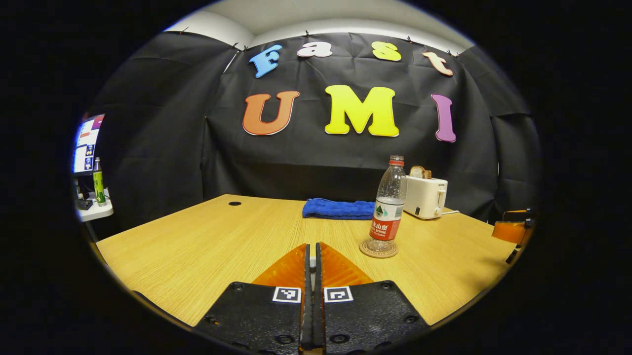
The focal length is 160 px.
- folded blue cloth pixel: (337,208)
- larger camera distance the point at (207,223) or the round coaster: point at (207,223)
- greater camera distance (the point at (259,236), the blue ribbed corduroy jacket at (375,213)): No blue ribbed corduroy jacket in view.
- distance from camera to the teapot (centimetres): Can't see any teapot.
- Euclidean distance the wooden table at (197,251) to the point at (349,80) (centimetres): 93.4
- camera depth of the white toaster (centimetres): 42.5
